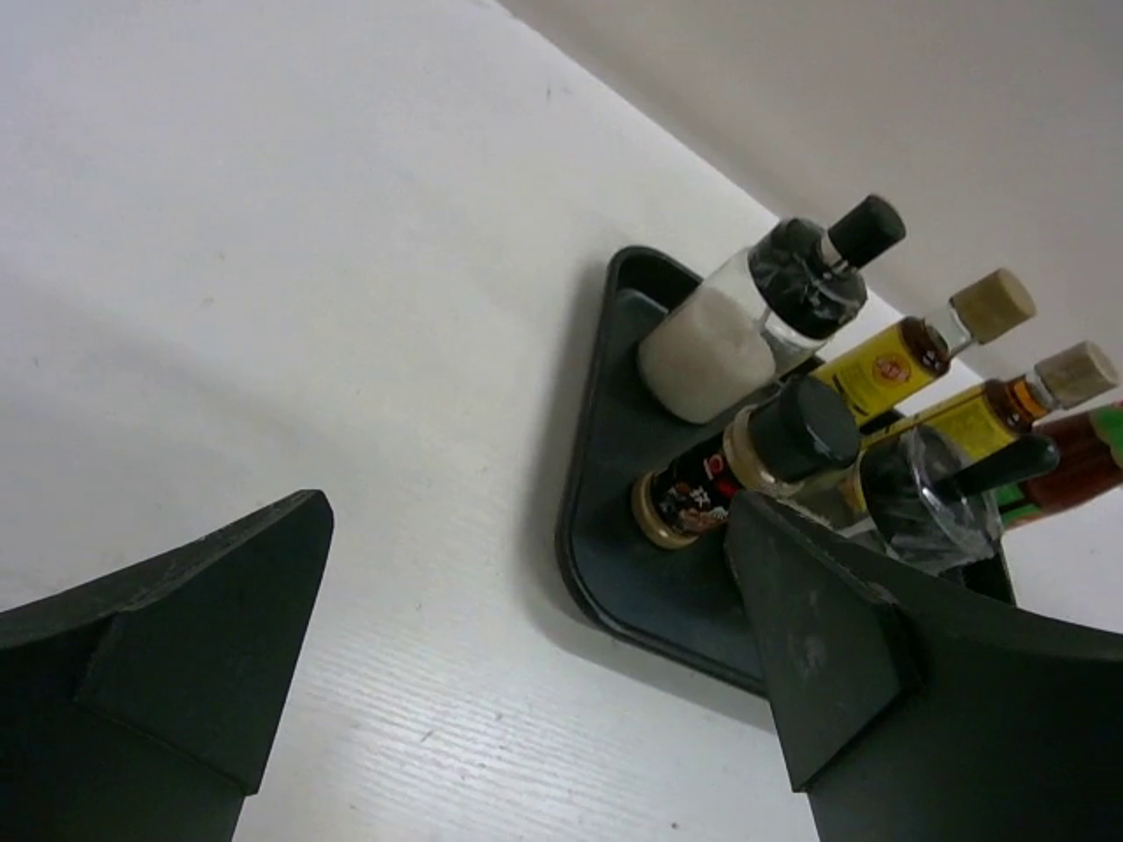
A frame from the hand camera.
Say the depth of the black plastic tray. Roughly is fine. Approximately 32 centimetres
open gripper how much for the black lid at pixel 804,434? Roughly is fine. Approximately 4 centimetres
